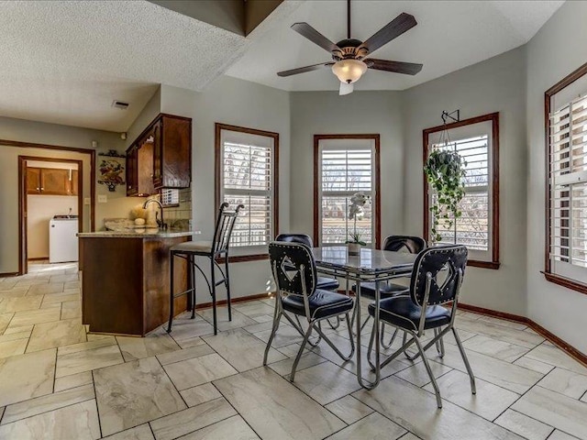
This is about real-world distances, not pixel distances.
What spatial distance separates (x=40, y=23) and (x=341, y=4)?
96.8 inches

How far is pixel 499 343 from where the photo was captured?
2824 mm

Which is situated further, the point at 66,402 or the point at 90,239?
the point at 90,239

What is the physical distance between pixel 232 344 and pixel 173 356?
48cm

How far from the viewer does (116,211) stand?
5.88 meters

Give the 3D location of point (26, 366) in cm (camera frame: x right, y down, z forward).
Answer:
(-194, 106, 240)

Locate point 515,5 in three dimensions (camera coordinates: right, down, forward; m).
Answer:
(1.93, -1.88, 2.88)

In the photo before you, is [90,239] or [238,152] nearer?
[90,239]

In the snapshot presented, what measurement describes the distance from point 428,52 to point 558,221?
2219 millimetres

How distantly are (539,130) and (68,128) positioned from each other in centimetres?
658

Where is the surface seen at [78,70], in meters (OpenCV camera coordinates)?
(-2.15, -1.50, 3.29)

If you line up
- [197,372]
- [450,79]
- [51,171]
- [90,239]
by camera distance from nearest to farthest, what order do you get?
[197,372] < [90,239] < [450,79] < [51,171]

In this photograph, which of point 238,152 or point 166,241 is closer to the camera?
point 166,241

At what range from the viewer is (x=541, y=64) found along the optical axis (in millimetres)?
3047

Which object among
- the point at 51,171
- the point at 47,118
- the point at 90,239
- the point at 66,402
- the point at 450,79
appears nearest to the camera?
the point at 66,402

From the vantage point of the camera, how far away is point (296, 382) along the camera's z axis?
84.6 inches

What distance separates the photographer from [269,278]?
4.34m

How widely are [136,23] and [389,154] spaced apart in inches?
125

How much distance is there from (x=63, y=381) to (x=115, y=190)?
14.3 feet

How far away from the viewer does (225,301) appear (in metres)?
3.97

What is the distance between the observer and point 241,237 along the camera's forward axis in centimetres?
411

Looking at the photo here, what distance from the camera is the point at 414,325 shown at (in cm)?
197

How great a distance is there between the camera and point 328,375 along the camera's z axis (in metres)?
2.25
